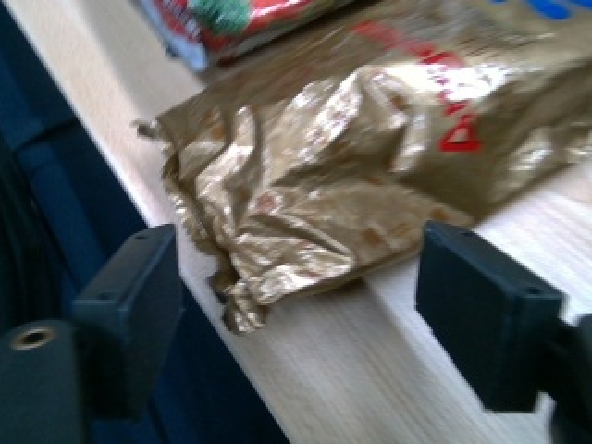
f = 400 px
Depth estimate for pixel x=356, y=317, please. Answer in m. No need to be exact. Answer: 0.12
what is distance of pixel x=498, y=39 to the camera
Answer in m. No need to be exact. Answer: 0.13
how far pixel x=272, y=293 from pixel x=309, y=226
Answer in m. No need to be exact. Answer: 0.02
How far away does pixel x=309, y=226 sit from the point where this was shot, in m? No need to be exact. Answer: 0.11
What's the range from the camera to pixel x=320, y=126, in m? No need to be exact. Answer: 0.12
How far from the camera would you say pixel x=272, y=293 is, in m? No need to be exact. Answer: 0.11
